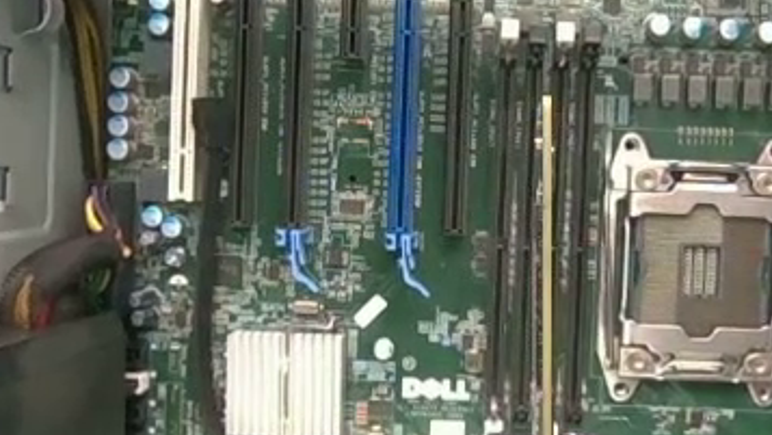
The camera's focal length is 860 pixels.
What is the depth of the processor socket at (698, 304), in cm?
33.5
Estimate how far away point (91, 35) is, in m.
0.315
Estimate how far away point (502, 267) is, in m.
0.331
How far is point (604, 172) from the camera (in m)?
0.329
